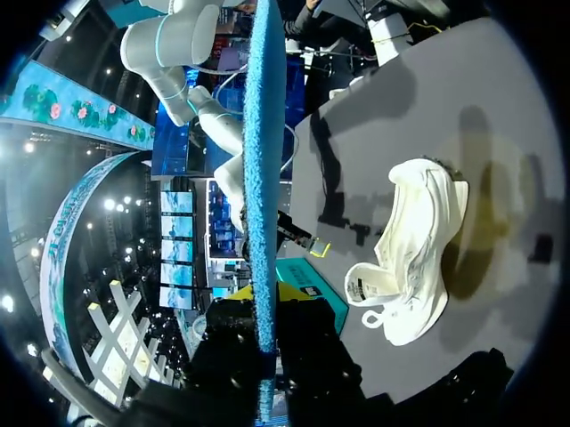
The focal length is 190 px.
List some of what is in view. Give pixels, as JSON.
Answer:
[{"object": "shoe", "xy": [411, 249]}, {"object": "insole", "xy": [264, 170]}]

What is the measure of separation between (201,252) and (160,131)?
487.2 cm

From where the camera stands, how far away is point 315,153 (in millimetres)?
685

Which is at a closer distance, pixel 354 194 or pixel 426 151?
pixel 426 151

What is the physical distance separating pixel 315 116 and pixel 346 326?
2.444 feet

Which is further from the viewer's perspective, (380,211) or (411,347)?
(380,211)

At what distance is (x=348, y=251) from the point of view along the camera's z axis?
46.7 cm

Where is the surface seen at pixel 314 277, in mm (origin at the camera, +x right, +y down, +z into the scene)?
(123, 221, 604)

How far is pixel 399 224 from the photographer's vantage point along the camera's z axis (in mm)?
224

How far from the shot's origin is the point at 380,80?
303 mm

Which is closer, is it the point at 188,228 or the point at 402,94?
the point at 402,94

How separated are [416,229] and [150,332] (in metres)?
8.01

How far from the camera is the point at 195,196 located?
5.74 meters

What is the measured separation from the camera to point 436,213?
0.506 feet

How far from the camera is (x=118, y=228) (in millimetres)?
3941

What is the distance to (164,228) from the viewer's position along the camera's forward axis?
5.57 m

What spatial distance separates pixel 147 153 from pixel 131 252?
3.19 m

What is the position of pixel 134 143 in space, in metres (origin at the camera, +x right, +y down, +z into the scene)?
(-3.942, -1.901, 3.808)
